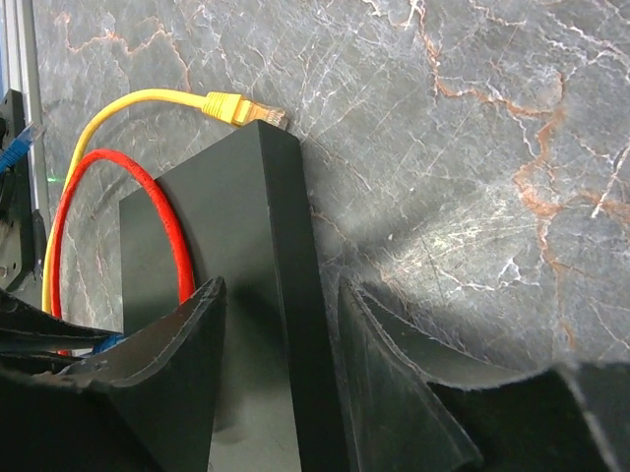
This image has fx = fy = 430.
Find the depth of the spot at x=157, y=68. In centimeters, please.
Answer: That's 25.2 centimeters.
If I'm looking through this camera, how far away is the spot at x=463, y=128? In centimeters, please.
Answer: Roughly 13.8 centimeters.
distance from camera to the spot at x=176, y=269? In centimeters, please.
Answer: Roughly 17.5 centimeters.
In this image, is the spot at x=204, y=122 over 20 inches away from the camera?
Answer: Nope.
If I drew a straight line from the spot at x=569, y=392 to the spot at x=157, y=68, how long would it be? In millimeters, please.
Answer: Straight line: 273 millimeters.
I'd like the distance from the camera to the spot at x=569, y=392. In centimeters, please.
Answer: Approximately 3.4 centimeters.
